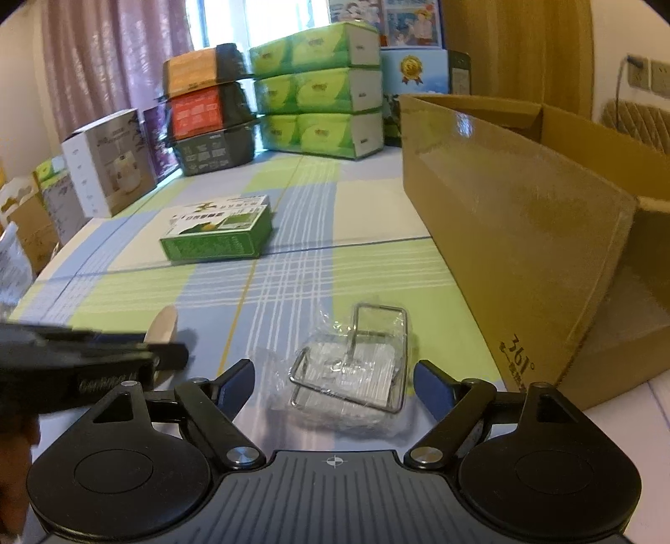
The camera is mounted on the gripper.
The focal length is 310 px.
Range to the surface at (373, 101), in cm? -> It's about 47.6 cm away.
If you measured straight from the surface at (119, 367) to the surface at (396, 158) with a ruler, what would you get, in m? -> ~0.516 m
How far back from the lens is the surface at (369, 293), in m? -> Maybe 0.243 m.
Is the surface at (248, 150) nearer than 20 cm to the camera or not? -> No.
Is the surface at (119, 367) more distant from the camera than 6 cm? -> Yes.
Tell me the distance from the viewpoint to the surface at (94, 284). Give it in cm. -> About 30.3 cm.
